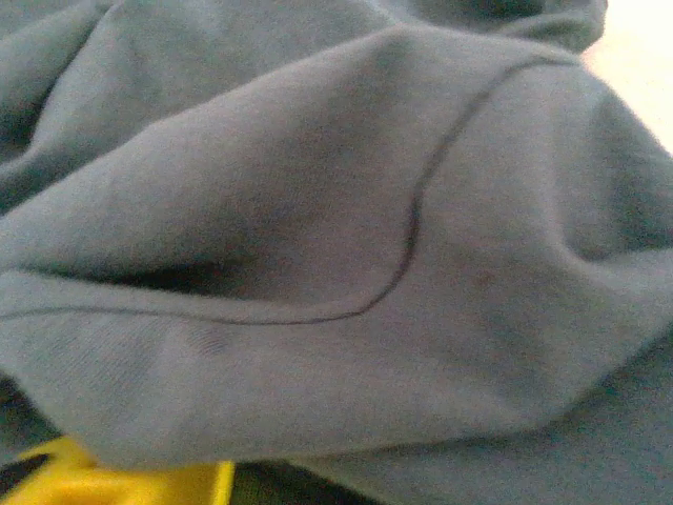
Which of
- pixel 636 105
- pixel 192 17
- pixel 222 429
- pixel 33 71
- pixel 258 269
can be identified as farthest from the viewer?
pixel 636 105

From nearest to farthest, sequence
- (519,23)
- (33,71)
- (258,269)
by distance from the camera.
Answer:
(258,269) → (33,71) → (519,23)

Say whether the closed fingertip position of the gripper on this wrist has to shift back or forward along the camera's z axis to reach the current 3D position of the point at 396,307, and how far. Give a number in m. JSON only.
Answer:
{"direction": "back", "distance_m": 0.018}

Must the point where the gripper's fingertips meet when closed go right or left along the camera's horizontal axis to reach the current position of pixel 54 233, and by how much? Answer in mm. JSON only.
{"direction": "left", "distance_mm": 53}

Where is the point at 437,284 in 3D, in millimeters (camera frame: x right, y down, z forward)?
(20, 6, 75)

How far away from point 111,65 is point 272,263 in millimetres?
94

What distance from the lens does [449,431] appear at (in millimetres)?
64

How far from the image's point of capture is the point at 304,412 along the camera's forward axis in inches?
2.40

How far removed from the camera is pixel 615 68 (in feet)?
0.72

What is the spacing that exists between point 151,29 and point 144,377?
0.409 ft

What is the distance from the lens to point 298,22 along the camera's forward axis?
0.459 feet

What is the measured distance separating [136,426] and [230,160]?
0.05 meters

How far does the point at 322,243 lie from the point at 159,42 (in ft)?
0.35

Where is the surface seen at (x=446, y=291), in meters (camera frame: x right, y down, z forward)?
(0.021, 0.007, 0.075)

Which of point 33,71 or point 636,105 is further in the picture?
point 636,105

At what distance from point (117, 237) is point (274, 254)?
0.099 ft

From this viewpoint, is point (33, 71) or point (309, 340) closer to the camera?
point (309, 340)

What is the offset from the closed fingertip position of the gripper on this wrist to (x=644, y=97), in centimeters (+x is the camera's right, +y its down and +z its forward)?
(16.7, -11.9, 12.6)

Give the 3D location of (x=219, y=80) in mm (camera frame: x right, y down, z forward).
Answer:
(-38, -59, 139)

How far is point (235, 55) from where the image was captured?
0.14 metres

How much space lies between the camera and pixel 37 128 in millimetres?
117

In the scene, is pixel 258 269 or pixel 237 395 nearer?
pixel 237 395

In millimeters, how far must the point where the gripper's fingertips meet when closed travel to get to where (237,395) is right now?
38

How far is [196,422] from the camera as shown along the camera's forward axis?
6.1 cm

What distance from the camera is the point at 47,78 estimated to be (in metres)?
0.12

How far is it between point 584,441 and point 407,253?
40mm

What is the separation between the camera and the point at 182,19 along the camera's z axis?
0.14m
